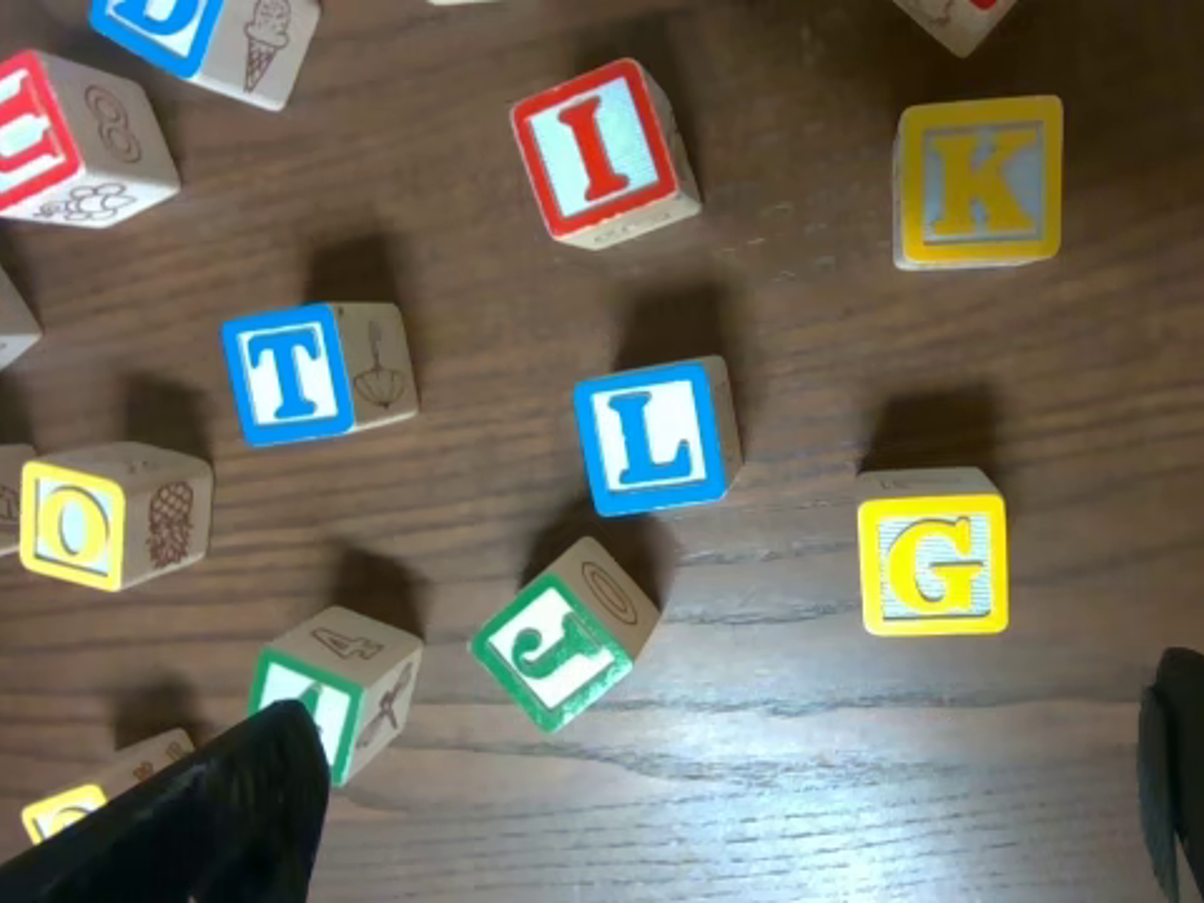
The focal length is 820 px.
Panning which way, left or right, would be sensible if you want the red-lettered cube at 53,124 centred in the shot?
Left
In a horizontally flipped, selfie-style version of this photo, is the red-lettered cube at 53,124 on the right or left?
Right
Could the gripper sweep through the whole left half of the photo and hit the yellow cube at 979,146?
No
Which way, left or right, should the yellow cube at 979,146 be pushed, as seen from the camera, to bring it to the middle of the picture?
Left
